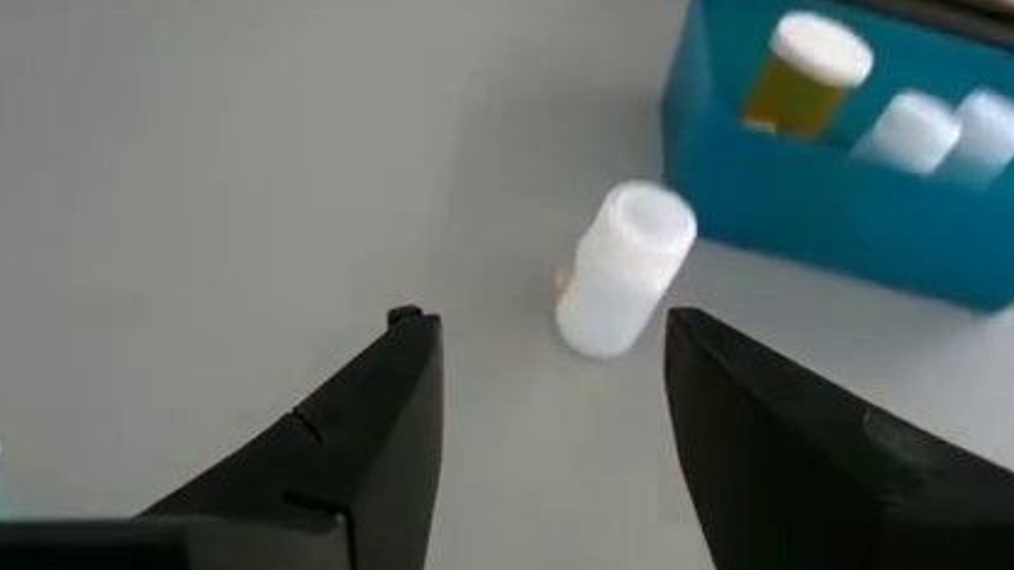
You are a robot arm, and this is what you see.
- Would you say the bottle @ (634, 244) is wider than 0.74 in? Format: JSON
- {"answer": true}
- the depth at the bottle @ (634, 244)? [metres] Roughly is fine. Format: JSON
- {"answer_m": 0.25}
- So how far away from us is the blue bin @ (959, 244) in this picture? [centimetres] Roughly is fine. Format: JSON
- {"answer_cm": 34}
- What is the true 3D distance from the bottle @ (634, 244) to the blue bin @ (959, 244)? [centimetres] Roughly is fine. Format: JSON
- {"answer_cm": 18}
